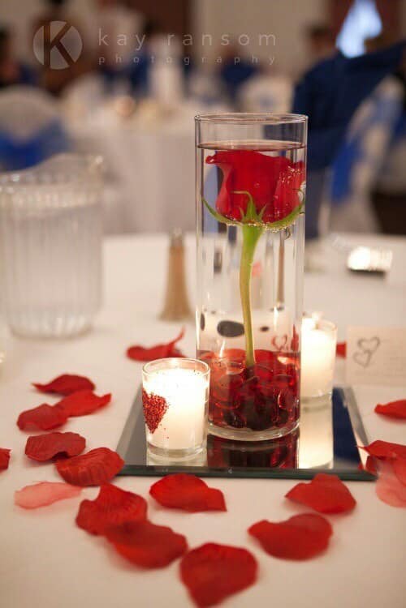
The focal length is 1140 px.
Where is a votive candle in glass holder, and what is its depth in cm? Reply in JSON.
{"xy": [175, 406], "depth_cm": 80.7}
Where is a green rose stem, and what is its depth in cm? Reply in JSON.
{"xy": [246, 284], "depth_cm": 83.5}
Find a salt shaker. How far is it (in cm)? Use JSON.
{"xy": [176, 282], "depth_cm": 117.5}
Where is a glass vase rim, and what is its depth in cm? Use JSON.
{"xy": [251, 117], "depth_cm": 83.7}
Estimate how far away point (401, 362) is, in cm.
96.8
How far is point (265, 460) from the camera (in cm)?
82.0
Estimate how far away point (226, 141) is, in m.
0.837
